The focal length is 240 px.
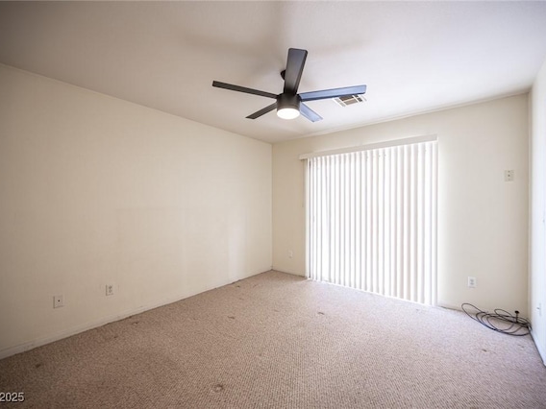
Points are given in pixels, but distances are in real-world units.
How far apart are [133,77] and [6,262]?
201 cm

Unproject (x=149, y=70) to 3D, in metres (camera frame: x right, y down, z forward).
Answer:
(-1.13, -1.23, 2.22)

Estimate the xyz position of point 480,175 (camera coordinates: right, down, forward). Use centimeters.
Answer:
(248, -35, 281)

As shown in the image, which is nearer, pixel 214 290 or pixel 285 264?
pixel 214 290

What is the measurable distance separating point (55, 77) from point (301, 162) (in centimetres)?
337

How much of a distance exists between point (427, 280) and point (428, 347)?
110 centimetres

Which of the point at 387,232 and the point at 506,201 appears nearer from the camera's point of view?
the point at 506,201

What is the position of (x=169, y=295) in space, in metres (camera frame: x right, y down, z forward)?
(-1.40, 1.24, 3.29)

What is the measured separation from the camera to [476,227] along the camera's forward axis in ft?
9.28

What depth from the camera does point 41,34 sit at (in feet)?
5.76

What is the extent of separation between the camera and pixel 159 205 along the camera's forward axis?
3.20 metres

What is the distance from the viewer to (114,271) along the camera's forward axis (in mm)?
2795

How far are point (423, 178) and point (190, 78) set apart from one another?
303cm

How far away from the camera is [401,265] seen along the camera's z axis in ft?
10.8

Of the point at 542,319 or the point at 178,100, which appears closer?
the point at 542,319

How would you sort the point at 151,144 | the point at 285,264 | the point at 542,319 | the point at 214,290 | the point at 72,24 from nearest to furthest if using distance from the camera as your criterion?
1. the point at 72,24
2. the point at 542,319
3. the point at 151,144
4. the point at 214,290
5. the point at 285,264

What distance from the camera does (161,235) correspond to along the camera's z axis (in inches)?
126

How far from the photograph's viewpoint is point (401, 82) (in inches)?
93.5

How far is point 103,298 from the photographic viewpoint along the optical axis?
2.70 metres

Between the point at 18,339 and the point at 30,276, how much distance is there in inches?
21.5

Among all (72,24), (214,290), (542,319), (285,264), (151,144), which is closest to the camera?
(72,24)

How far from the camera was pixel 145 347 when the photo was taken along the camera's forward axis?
89.7 inches

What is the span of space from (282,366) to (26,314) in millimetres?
2364
